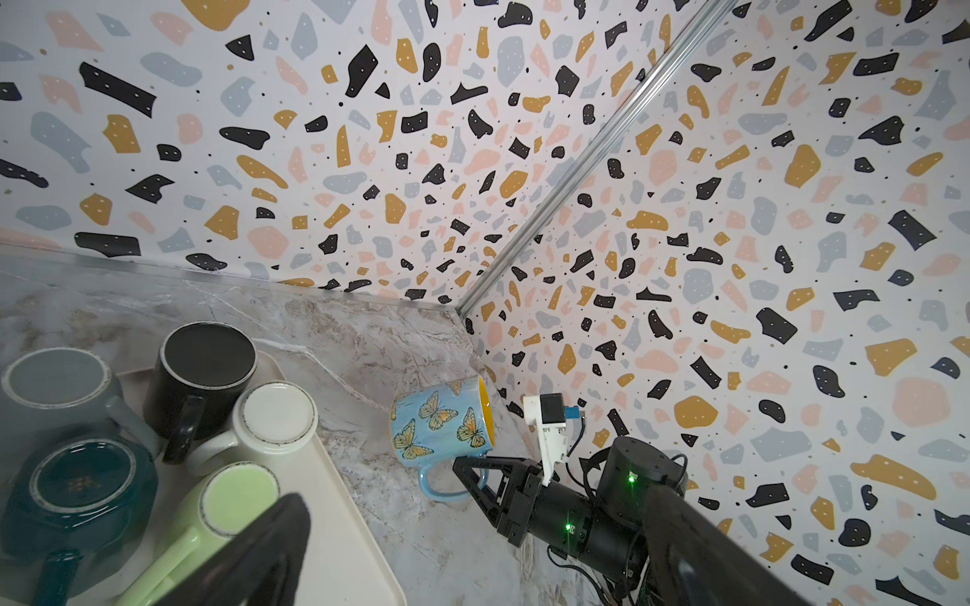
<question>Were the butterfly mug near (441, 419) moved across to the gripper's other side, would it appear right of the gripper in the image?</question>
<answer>yes</answer>
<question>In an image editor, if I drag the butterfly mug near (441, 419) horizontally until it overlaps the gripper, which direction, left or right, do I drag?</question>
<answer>right</answer>
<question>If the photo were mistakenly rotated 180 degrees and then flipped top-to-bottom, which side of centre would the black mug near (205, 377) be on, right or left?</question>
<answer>right</answer>
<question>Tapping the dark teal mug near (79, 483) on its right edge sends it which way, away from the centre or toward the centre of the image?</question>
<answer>away from the centre</answer>
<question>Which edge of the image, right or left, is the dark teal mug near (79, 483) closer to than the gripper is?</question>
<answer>left</answer>
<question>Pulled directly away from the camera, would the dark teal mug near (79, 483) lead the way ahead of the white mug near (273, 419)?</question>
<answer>no</answer>
